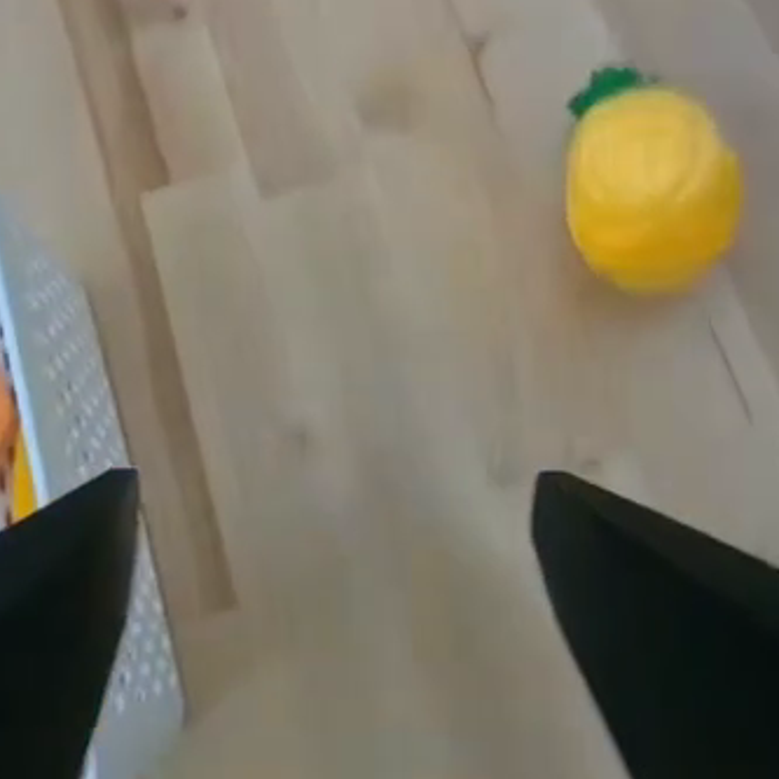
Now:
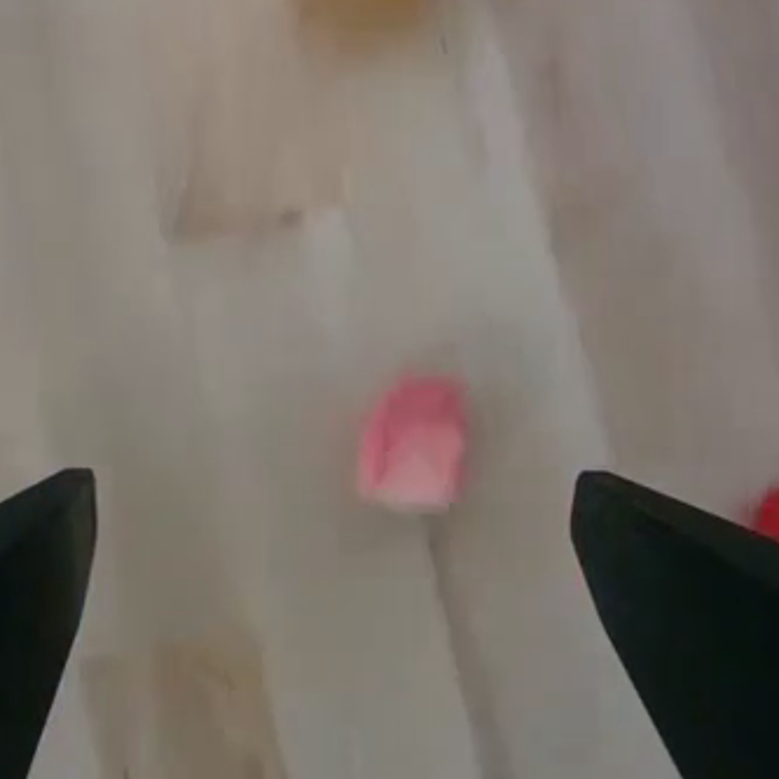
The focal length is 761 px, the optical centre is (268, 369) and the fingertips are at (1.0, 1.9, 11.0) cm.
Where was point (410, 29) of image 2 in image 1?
[671, 317]
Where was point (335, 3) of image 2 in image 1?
[606, 297]
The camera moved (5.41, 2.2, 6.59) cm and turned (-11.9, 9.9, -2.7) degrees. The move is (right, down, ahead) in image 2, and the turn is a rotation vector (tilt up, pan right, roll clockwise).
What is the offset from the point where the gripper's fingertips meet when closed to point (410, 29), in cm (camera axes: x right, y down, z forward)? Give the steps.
Match in image 1: (671, 317)
Lens distortion: small
Without the rotation = (671, 317) rotated by (11.9, -9.9, 2.7) degrees = (531, 179)
Disparity in y = 179 - 29 = 150 px
Pixels from centre = 179 - 369 = -190 px
Depth = (focal length * move down - pixels from centre * move ahead) / disparity = (761 * 2.2 - (-190) * 6.59) / 150 = (1674.2 - (-1252.1)) / 150 = 2926.3 / 150 = 19.5 cm
Right of the camera = (x - centre x) * depth / focal length = (410 - 268) * 19.5 / 761 = 3.6 cm
Down from the camera = (y - centre y) * depth / focal length = (29 - 369) * 19.5 / 761 = -8.7 cm
From the fingertips = (right, down, depth) - fingertips = (3.6, -8.7, 19.5) - (1.0, 1.9, 11.0) = (2.6, -10.6, 8.5) cm
Would the fingertips close on that exact spot? no
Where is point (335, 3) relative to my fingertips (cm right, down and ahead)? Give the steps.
Match in image 1: (606, 297)
Lens distortion: small
Without the rotation = (606, 297) rotated by (11.9, -9.9, 2.7) degrees = (474, 154)
Disparity in y = 154 - 3 = 151 px
Pixels from centre = 154 - 369 = -215 px
Depth = (focal length * move down - pixels from centre * move ahead) / disparity = (761 * 2.2 - (-215) * 6.59) / 151 = (1674.2 - (-1416.85)) / 151 = 3091.05 / 151 = 20.5 cm
Right of the camera = (x - centre x) * depth / focal length = (335 - 268) * 20.5 / 761 = 1.8 cm
Down from the camera = (y - centre y) * depth / focal length = (3 - 369) * 20.5 / 761 = -9.9 cm
From the fingertips = (right, down, depth) - fingertips = (1.8, -9.9, 20.5) - (1.0, 1.9, 11.0) = (0.8, -11.8, 9.5) cm
Would the fingertips close on that exact spot? no
